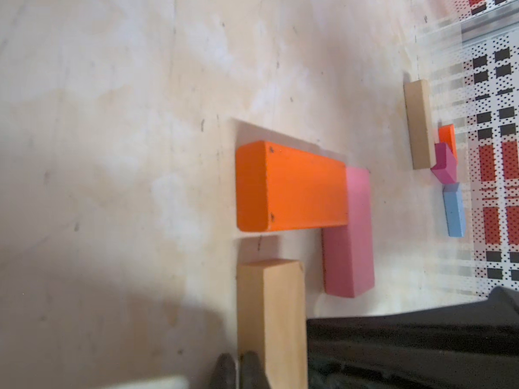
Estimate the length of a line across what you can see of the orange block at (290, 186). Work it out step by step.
Actual size ~ 2.8 cm
Edge pixels: (290, 148), (292, 229)
Size in the image = sqrt((292 - 290)**2 + (229 - 148)**2) = 81 px
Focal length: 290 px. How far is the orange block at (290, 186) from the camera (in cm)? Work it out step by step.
Depth = focal length * actual size / size in the image = 290 * 2.8 / 81 = 10.0 cm
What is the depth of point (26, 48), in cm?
6.3
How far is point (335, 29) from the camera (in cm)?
17.2
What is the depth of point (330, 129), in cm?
16.1
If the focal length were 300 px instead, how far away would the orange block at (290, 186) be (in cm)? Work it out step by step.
Depth = focal length * actual size / size in the image = 300 * 2.8 / 81 = 10.4 cm
